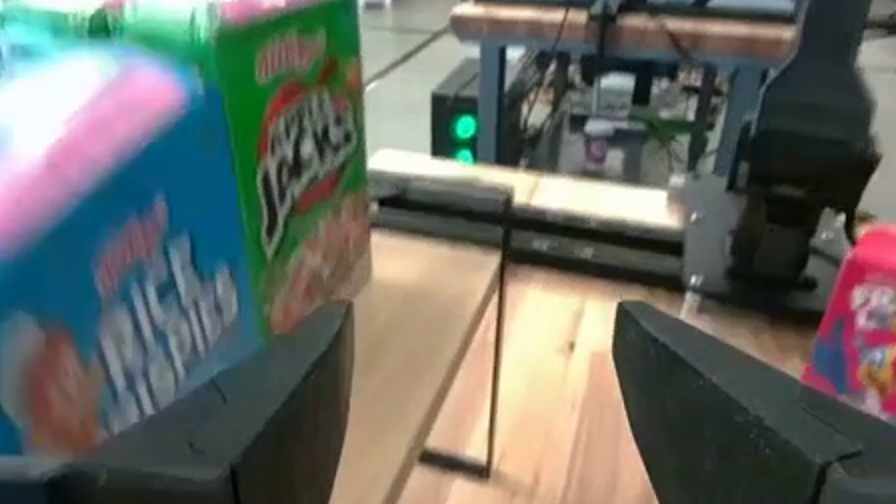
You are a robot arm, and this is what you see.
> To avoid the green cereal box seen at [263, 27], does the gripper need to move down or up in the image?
down
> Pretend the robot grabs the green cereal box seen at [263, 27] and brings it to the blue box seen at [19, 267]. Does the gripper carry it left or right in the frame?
left
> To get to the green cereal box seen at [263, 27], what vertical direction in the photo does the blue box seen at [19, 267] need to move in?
up
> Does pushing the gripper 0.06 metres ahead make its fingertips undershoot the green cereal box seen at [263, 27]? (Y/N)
Y
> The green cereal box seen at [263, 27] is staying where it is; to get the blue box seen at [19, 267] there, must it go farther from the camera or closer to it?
farther
